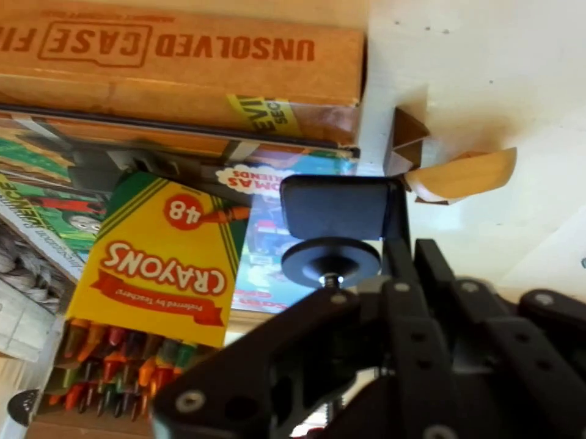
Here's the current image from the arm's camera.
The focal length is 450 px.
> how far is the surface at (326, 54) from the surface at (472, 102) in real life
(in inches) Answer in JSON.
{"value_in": 3.9}
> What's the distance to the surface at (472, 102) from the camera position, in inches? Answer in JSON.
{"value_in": 10.1}
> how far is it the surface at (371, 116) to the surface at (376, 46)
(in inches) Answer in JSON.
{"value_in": 2.0}
